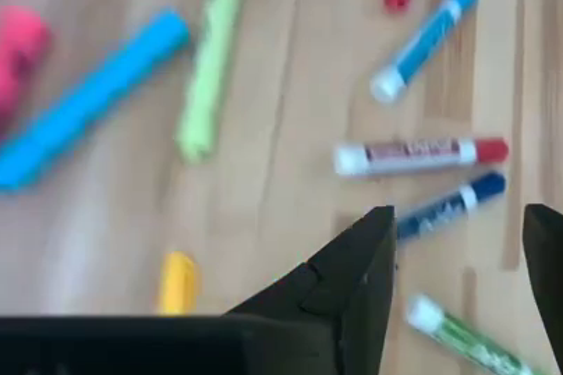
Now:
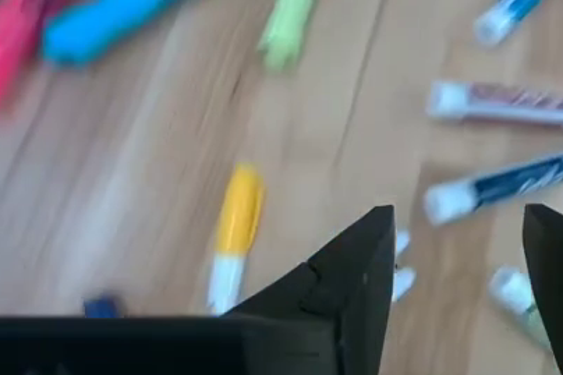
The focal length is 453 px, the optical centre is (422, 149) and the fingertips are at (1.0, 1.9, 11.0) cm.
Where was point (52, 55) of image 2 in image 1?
out of view
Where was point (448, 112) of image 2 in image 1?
[352, 171]
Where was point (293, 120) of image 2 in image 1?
[215, 202]
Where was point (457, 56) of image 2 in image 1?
[359, 114]
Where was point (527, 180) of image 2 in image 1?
[422, 220]
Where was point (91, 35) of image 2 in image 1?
[25, 166]
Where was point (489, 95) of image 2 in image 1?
[387, 152]
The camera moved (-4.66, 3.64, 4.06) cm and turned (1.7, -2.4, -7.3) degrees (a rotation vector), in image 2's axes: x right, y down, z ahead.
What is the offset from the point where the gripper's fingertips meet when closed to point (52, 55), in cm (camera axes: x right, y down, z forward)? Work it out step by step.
Match in image 1: out of view, so can't triangulate
Depth ≈ 17.4 cm
Right of the camera ≈ -14.4 cm
Down from the camera ≈ -3.7 cm
Offset = (right, down, depth) − fingertips = (-14.4, -3.7, 17.4) − (1.0, 1.9, 11.0) = (-15.4, -5.6, 6.4) cm
Between the fingers? no
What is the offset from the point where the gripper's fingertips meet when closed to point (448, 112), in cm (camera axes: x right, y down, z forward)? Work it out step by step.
Match in image 1: (352, 171)
Lens distortion: small
Corrected for the turn = (352, 171) rotated by (-1.7, 2.4, 7.3) degrees = (368, 176)
Disparity in x = 368 − 448 = -80 px
Pixels from centre = 368 − 422 = -54 px
Depth = (focal length × move right − pixels from centre × move ahead) ÷ disparity = (453 × (-4.66) − (-54) × 4.06) ÷ (-80) = (-2110.98 − (-219.24)) ÷ (-80) = -1891.74 ÷ (-80) = 23.6 cm
Right of the camera = (x − centre x) × depth ÷ focal length = (448 − 422) × 23.6 ÷ 453 = 1.4 cm
Down from the camera = (y − centre y) × depth ÷ focal length = (112 − 149) × 23.6 ÷ 453 = -1.9 cm
Offset = (right, down, depth) − fingertips = (1.4, -1.9, 23.6) − (1.0, 1.9, 11.0) = (0.4, -3.8, 12.6) cm
Between the fingers? no
